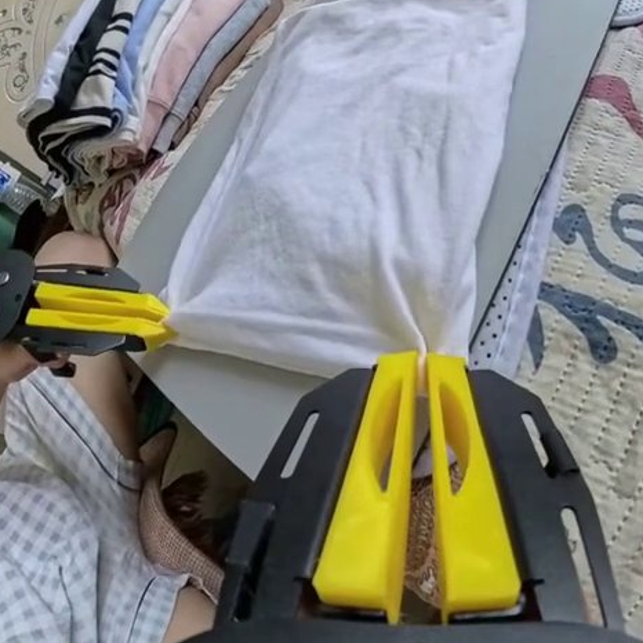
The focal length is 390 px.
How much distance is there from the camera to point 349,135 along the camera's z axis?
0.917 ft

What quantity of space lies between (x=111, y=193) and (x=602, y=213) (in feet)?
2.467

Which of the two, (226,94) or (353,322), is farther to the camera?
(226,94)

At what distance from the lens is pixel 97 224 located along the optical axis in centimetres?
67.3

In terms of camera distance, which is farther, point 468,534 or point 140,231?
point 140,231

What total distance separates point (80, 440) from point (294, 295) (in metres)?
0.465

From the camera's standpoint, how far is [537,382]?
0.172 metres

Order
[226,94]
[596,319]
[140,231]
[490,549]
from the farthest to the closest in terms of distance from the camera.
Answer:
[226,94] > [140,231] > [596,319] > [490,549]

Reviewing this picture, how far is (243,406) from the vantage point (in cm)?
27.0

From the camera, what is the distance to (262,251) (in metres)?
0.284

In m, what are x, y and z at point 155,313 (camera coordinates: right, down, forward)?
(-0.140, -0.009, 0.320)

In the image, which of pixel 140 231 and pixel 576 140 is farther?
pixel 140 231

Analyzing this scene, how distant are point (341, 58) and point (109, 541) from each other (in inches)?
25.20

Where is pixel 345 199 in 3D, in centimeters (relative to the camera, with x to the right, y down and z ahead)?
(1.3, -7.9, 24.9)

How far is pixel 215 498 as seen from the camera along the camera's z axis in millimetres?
659

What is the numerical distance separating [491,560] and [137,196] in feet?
2.166

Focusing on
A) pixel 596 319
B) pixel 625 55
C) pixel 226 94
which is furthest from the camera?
pixel 226 94

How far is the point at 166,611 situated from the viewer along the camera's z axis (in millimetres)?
347

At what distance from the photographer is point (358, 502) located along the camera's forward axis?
2.81 inches

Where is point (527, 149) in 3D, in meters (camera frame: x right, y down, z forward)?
(0.121, -0.111, 0.208)

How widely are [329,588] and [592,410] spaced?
0.159 metres

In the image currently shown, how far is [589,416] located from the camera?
151 mm

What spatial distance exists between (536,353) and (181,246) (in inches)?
12.89
